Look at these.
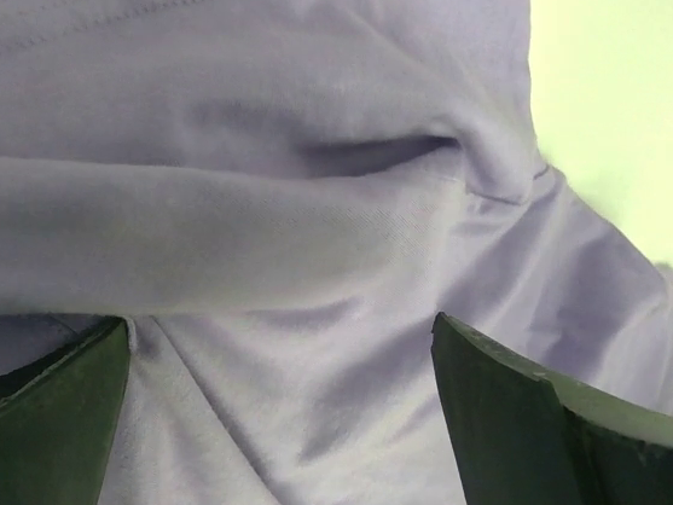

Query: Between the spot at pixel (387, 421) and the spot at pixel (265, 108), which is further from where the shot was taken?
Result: the spot at pixel (387, 421)
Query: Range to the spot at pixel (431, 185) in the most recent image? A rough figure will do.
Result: 0.17 metres
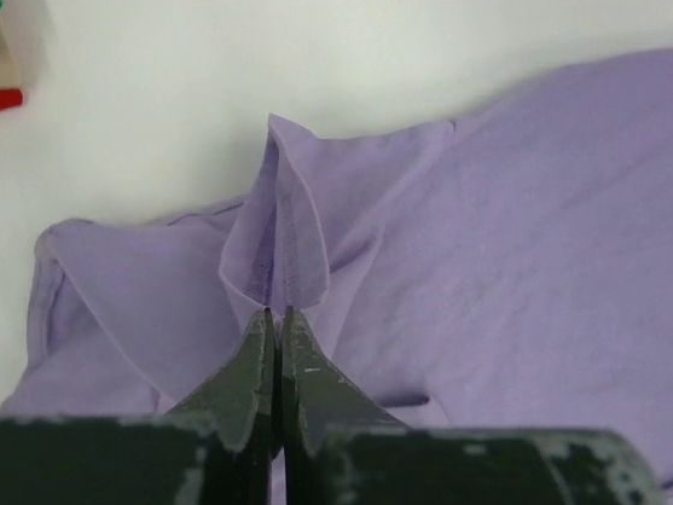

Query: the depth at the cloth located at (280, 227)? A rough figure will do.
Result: 0.24 metres
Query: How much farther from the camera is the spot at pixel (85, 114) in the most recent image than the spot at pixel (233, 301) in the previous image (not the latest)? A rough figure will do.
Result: 0.14 metres
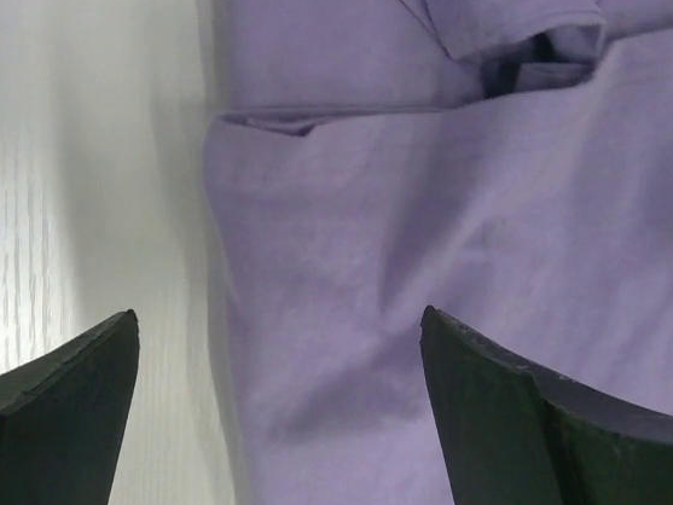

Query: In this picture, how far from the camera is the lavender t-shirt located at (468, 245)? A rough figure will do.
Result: 0.24 metres
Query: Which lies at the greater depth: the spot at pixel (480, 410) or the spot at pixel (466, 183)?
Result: the spot at pixel (466, 183)
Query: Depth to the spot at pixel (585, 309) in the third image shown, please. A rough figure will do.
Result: 0.28 metres
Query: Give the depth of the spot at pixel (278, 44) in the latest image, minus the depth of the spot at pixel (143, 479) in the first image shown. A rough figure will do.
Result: 0.04 metres
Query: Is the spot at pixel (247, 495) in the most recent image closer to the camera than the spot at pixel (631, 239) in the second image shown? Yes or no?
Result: yes
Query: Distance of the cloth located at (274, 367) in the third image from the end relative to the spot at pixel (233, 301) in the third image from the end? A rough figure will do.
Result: 0.03 metres
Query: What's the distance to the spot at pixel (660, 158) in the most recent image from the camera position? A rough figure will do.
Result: 0.28 metres
